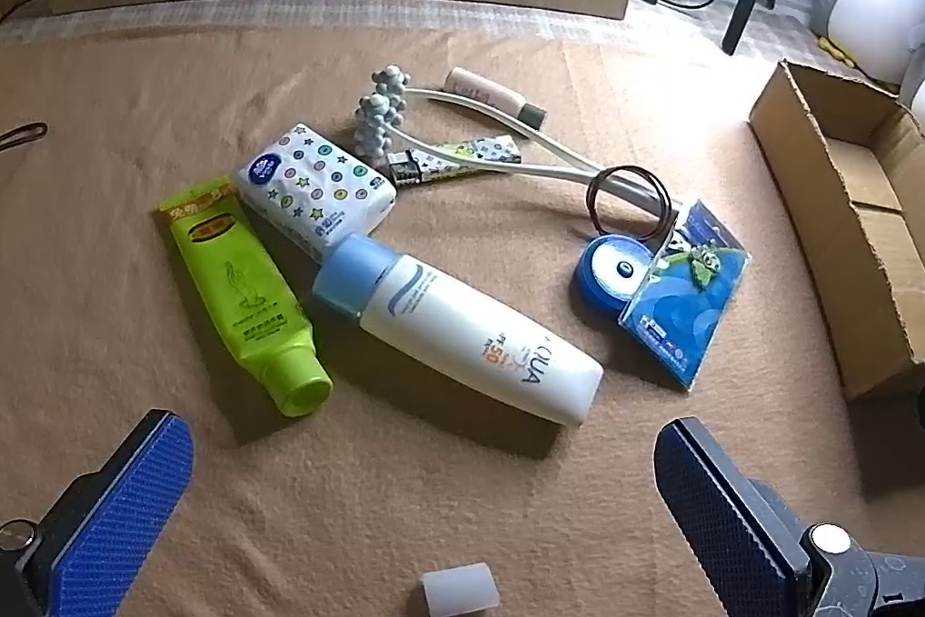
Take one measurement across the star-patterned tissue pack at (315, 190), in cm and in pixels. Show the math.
Actual span ≈ 5.7 cm
Opposite edges: (282, 231), (347, 153)
Span in the image = √((347 - 282)² + (231 - 153)²) = 102 px
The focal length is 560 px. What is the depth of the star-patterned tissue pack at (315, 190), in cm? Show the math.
Distance from the camera = focal length × actual span / span in the image = 560 × 5.7 / 102 = 31.3 cm
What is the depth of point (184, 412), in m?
0.25
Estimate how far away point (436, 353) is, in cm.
25.4
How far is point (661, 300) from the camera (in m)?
0.28
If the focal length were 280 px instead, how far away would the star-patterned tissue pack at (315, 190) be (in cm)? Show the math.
Distance from the camera = focal length × actual span / span in the image = 280 × 5.7 / 102 = 15.6 cm
